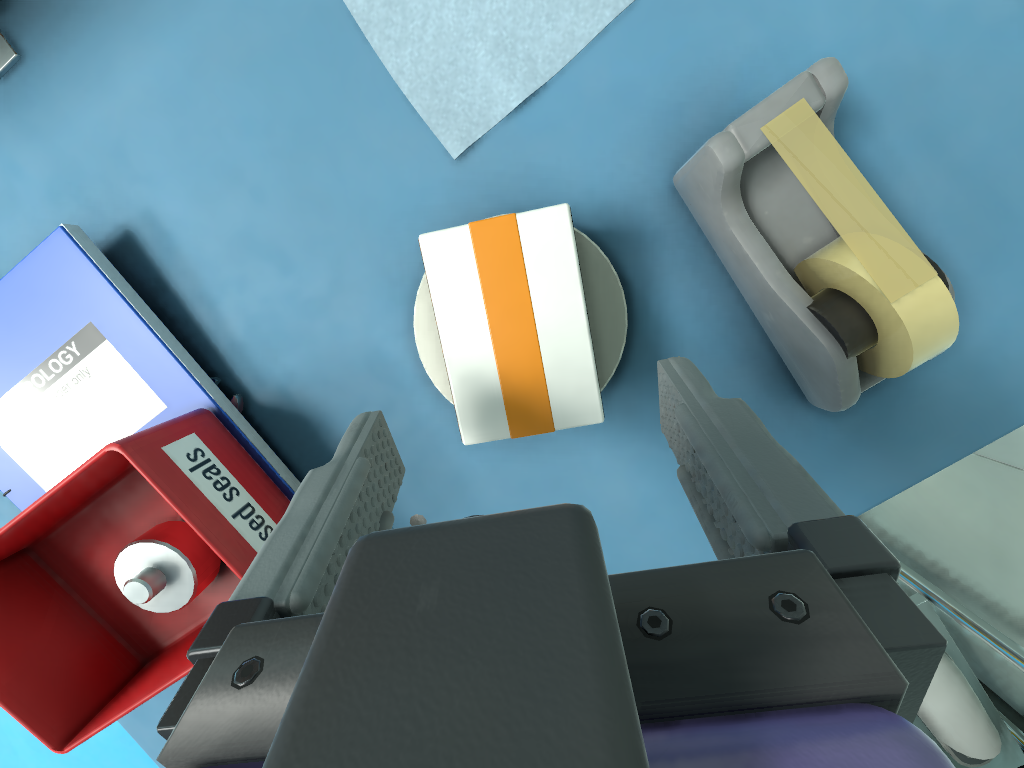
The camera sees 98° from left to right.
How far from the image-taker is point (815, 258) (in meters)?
0.198

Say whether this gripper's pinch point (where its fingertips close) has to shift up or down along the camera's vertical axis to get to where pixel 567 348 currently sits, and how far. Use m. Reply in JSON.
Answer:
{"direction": "up", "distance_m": 0.028}

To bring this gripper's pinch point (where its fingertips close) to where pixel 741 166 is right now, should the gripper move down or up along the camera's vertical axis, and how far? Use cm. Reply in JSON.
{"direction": "up", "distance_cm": 10.4}

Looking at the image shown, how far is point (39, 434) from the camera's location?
0.261 metres

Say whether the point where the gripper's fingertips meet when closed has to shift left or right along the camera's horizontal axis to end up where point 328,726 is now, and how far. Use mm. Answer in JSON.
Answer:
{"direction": "left", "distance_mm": 19}

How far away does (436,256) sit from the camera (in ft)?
0.621

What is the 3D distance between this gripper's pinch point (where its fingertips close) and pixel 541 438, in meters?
0.110

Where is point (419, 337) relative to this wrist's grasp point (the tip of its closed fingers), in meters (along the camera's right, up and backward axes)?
(-0.055, 0.038, -0.088)

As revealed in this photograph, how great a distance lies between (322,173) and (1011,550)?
83.4 cm

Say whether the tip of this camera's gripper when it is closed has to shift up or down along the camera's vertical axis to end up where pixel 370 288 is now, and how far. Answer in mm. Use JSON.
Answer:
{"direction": "up", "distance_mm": 67}

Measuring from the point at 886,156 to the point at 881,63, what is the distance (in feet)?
0.145

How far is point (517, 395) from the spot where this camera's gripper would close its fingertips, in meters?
0.040

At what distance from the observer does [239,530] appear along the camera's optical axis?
0.732 feet

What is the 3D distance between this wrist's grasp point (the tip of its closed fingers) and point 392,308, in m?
0.136

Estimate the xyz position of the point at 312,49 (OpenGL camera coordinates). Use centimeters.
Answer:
(-10.6, 17.8, -23.7)

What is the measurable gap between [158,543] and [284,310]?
0.481 feet

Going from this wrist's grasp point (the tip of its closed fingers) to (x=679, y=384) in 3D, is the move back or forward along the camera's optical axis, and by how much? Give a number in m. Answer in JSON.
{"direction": "back", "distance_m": 0.027}

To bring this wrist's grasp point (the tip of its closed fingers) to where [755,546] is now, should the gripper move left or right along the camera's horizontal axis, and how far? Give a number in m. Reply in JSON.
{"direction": "right", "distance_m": 0.042}

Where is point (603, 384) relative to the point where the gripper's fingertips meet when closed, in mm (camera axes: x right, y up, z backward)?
(47, 12, -86)

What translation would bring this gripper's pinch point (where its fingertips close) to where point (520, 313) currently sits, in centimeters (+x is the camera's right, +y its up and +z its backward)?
(0.0, 4.3, -3.3)
